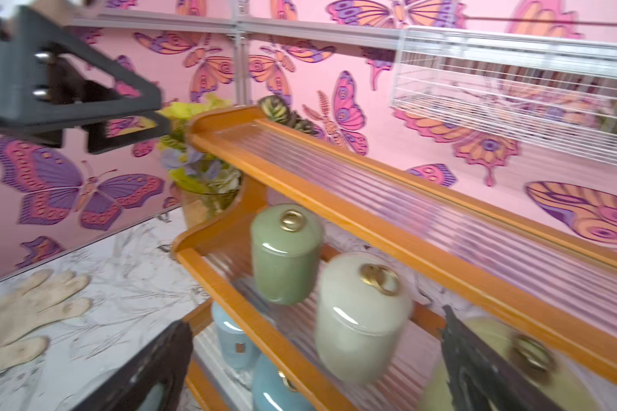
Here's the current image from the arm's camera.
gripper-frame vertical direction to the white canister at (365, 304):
down
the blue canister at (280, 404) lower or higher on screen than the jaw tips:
lower
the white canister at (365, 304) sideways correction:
0.038 meters right
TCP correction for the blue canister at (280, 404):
0.034 meters left, then 0.206 meters down
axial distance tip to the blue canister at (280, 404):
0.078 meters
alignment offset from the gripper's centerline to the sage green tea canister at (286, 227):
0.029 meters left, then 0.058 meters down
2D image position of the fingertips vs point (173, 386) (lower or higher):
higher
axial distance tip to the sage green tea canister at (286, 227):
0.148 meters
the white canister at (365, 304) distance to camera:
0.196 meters
